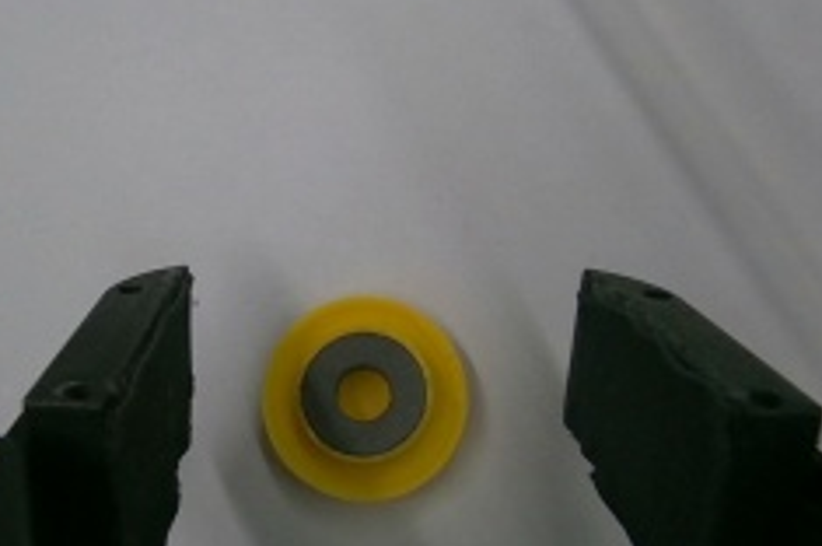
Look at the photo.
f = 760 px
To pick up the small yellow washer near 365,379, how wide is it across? 3.0 cm
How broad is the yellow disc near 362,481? 3.0 cm
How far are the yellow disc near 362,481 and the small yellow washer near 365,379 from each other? 1.5 cm
